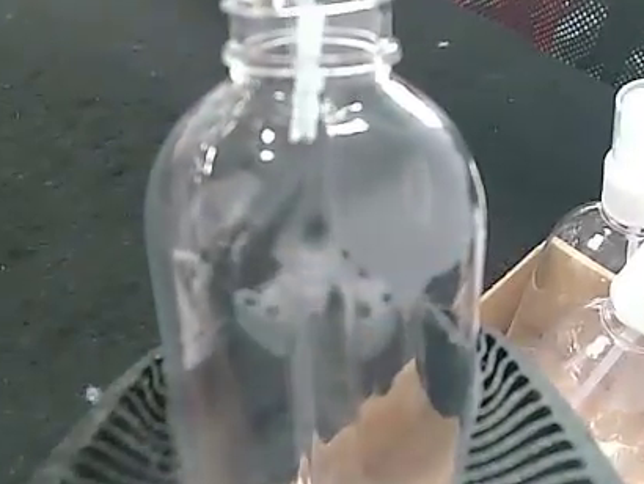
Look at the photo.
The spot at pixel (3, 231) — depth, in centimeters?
32.1 cm
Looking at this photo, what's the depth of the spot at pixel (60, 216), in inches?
12.9 in
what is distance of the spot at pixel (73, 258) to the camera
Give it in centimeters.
31.3 cm
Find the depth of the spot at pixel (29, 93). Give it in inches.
15.1 in
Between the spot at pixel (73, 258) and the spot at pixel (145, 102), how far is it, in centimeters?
10.7 cm
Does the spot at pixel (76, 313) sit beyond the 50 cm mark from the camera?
no
